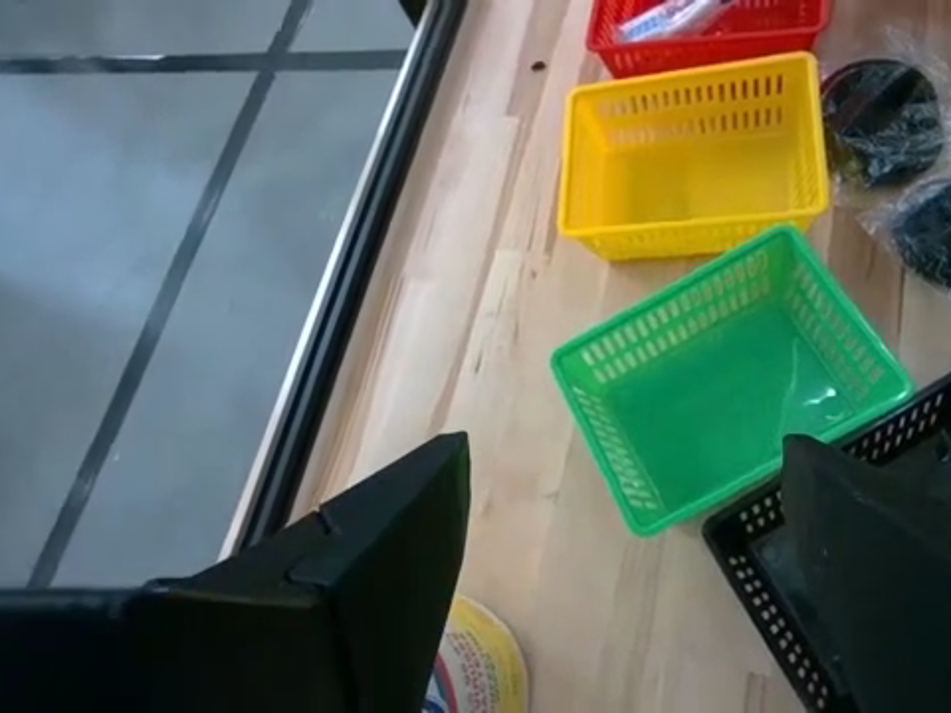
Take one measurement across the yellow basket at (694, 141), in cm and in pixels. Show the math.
Physical size ≈ 11.6 cm
Edges: (677, 71), (703, 252)
Apparent size = √((703 - 677)² + (252 - 71)²) = 183 px
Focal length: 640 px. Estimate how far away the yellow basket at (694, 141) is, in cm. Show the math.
Distance = focal length × physical size / apparent size = 640 × 11.6 / 183 = 40.6 cm
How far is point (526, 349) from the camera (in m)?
0.42
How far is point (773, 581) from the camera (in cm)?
33.7
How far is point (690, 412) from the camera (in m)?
0.38
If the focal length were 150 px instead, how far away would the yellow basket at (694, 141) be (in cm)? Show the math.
Distance = focal length × physical size / apparent size = 150 × 11.6 / 183 = 9.5 cm
